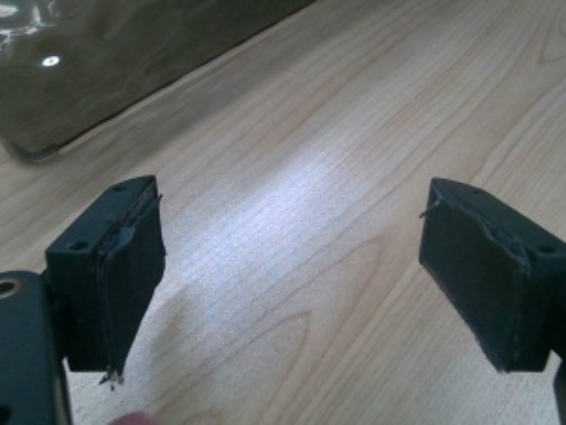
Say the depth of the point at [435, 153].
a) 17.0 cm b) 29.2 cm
a
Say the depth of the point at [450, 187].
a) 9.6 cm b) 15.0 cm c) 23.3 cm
a
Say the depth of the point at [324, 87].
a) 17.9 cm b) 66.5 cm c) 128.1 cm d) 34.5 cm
a
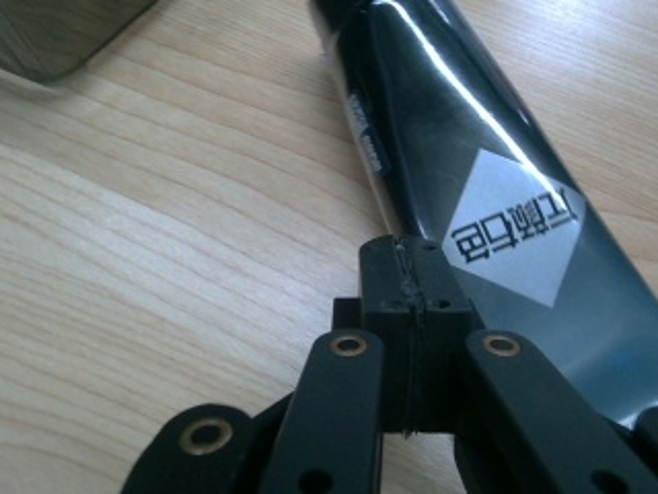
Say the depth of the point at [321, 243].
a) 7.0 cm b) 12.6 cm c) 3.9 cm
b
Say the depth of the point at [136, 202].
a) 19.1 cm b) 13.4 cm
b
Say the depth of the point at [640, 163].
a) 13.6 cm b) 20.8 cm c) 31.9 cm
a
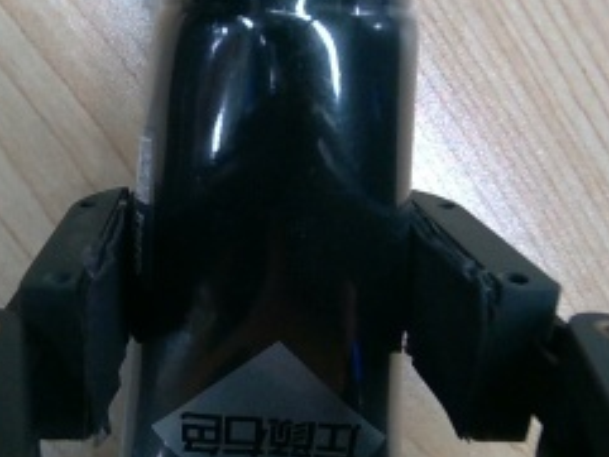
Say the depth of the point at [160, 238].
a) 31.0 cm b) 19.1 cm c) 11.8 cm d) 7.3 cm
d
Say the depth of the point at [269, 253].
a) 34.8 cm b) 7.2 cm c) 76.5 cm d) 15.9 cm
b
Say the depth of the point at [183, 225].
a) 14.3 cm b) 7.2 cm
b
